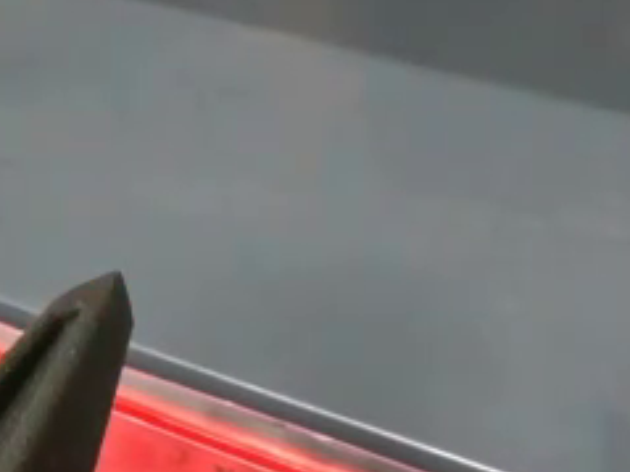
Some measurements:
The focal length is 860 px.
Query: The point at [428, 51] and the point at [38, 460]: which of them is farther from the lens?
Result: The point at [428, 51]
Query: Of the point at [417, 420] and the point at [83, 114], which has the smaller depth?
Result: The point at [417, 420]
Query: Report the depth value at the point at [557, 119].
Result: 252 millimetres
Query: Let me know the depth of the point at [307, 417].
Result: 191 millimetres
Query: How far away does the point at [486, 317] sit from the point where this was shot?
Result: 206 millimetres
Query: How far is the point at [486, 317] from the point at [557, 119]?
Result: 76 millimetres
